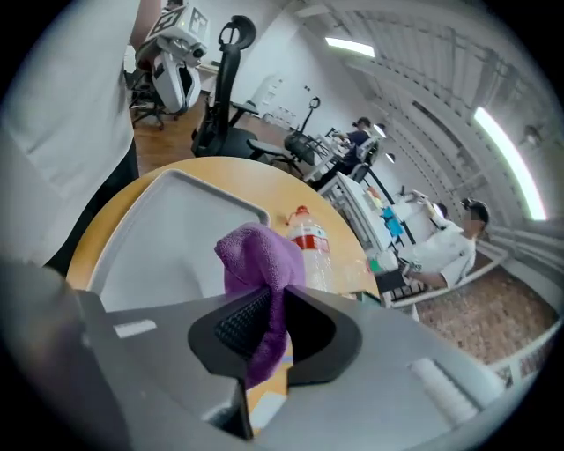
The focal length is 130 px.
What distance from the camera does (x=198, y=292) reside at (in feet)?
0.612

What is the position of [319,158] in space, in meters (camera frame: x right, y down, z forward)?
(0.767, -1.303, 2.509)

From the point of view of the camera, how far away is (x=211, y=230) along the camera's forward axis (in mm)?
253

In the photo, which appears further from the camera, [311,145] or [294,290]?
[311,145]

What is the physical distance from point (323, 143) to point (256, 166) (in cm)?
198.8

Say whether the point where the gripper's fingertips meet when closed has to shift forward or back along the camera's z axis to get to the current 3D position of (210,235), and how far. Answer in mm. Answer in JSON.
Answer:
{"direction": "forward", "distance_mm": 141}

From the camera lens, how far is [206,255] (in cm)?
22.6

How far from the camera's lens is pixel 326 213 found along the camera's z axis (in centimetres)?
60.1

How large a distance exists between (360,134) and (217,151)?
1.888 metres

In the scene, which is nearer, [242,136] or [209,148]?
[209,148]

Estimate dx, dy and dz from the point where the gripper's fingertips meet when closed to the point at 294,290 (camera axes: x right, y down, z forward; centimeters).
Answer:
(1.7, 0.0, -1.0)

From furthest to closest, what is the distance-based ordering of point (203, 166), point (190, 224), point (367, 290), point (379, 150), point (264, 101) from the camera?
point (264, 101) → point (379, 150) → point (367, 290) → point (203, 166) → point (190, 224)

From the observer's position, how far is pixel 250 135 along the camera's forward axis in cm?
101.4

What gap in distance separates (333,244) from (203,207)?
0.467 metres

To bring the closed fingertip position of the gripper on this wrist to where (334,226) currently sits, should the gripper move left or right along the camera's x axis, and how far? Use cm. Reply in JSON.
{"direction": "right", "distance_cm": 24.8}

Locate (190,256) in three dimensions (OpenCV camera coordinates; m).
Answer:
(-0.163, 0.063, 0.207)

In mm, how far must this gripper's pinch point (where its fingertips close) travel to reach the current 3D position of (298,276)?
23

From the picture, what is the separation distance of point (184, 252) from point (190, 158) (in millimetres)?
1400

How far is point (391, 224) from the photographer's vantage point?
4.288ft

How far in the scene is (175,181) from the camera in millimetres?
244

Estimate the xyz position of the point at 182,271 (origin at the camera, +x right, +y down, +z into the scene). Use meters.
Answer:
(-0.169, 0.085, 0.188)

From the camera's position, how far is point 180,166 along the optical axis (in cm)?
28.5

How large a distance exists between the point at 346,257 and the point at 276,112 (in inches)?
144.20

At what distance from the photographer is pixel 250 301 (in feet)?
0.259

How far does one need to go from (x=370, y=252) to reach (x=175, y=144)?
7.054ft

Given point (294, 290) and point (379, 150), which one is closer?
point (294, 290)

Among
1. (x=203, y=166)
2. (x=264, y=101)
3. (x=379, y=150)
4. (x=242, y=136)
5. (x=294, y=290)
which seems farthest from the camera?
(x=264, y=101)
